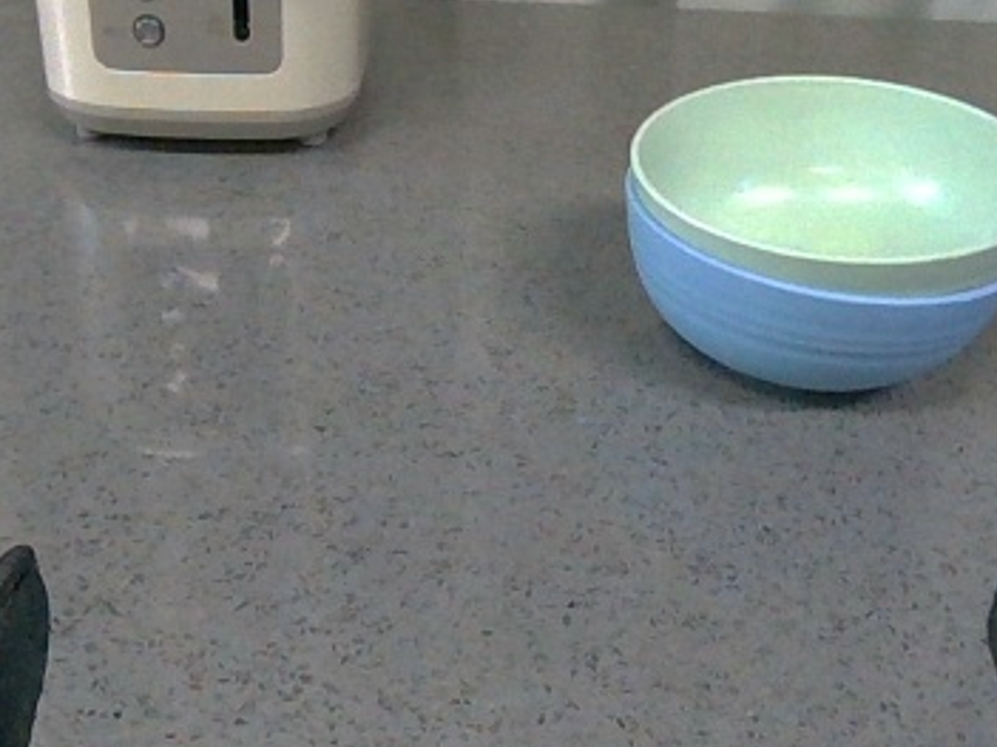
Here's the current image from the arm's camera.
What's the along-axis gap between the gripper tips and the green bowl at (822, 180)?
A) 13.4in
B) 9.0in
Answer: A
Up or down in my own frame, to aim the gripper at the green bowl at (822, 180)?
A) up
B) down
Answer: B
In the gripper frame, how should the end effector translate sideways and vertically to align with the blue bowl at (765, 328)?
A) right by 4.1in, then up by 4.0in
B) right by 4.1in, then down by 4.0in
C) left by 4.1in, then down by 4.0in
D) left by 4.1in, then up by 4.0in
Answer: B
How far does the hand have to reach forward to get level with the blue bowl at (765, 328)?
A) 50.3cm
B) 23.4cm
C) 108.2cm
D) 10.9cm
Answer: B
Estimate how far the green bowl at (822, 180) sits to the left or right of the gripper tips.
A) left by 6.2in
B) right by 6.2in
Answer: B
